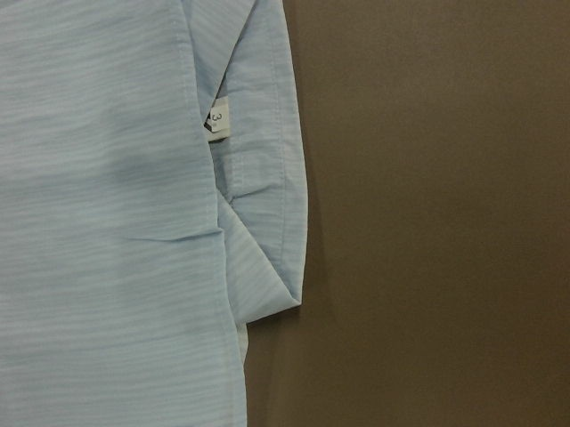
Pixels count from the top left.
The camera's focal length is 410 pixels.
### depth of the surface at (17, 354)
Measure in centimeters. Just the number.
24.6

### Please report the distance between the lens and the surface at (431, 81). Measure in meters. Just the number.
0.230

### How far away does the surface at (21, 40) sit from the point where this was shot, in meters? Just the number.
0.266

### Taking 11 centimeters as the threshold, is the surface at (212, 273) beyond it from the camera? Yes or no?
Yes.

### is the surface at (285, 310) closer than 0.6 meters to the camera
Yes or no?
Yes.

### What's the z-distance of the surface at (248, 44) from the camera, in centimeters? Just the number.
24.4

